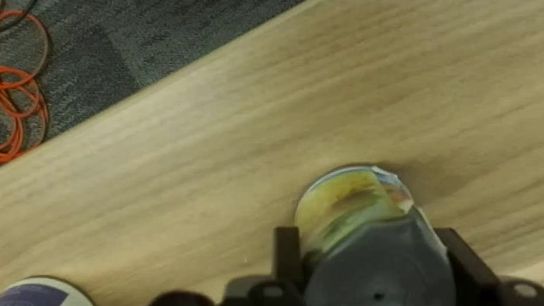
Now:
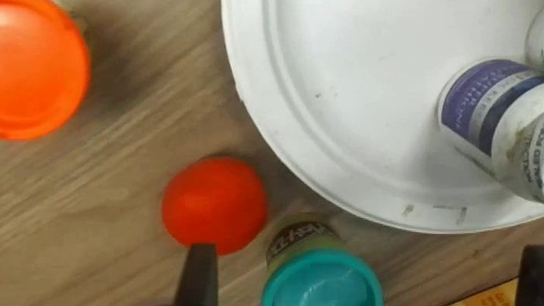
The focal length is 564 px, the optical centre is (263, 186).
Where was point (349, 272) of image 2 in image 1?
out of view
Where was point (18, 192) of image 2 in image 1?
out of view
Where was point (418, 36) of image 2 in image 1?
out of view
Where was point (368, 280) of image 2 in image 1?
out of view
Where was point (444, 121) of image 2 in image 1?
out of view
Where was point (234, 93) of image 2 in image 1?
out of view
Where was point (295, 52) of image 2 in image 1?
out of view
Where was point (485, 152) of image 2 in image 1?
out of view
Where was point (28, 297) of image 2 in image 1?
out of view
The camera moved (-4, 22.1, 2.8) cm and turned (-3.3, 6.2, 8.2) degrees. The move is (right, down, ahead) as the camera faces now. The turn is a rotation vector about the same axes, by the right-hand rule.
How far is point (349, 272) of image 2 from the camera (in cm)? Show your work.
Same point in image 1: out of view, so can't triangulate
Estimated depth ≈ 23.0 cm
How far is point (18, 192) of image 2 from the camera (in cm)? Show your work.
Same point in image 1: out of view, so can't triangulate
Estimated depth ≈ 25.9 cm
